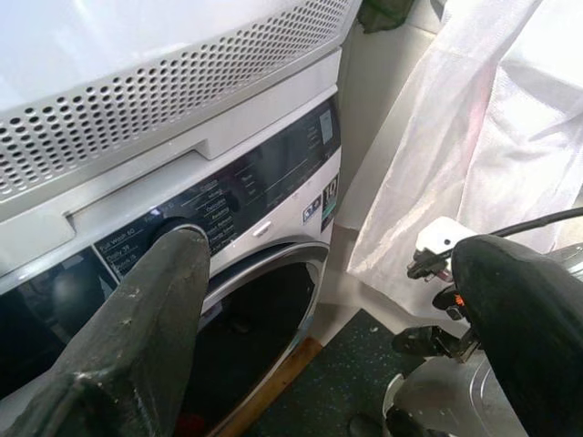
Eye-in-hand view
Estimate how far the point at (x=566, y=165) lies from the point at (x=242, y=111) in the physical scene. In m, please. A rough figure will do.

0.32 metres

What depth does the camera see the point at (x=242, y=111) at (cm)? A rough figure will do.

33 centimetres

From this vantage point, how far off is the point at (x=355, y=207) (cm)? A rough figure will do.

67 centimetres

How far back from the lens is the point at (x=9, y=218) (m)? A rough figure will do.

0.22 metres

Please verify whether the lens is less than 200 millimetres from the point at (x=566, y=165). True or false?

false

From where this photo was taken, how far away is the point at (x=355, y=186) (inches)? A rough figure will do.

26 inches

